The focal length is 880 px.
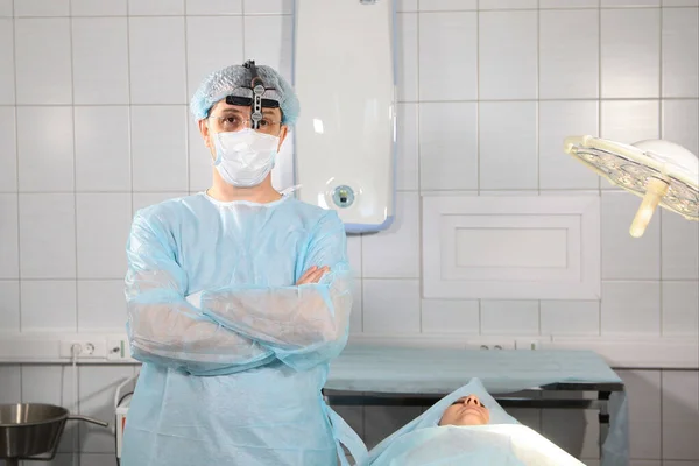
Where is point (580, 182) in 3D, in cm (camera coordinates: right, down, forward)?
(81, -18, 309)

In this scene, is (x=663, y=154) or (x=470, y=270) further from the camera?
(x=470, y=270)

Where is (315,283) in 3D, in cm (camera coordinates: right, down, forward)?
(-7, 10, 181)

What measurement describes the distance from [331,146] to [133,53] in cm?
82

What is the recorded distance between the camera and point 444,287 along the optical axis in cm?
311

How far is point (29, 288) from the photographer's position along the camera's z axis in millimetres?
3209

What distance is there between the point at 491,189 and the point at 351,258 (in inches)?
21.7

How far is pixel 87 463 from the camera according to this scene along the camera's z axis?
323 centimetres

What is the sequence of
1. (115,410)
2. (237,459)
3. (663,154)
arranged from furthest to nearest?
(115,410) > (237,459) > (663,154)

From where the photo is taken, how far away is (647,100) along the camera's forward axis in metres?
3.07

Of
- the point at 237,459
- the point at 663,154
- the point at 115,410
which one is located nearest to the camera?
the point at 663,154

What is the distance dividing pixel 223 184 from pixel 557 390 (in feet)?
4.59

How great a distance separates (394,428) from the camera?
3.13 meters

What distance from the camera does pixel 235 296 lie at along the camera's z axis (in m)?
1.74

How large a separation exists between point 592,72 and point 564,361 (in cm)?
102

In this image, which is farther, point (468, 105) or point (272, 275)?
point (468, 105)

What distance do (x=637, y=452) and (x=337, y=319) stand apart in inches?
70.7

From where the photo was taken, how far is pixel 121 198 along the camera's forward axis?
125 inches

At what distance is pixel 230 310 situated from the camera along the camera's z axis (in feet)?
5.70

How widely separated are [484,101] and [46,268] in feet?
5.56

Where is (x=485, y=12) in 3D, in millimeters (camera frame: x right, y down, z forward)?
(476, -775, 3074)

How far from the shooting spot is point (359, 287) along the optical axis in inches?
123

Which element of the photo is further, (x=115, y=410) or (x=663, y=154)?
(x=115, y=410)
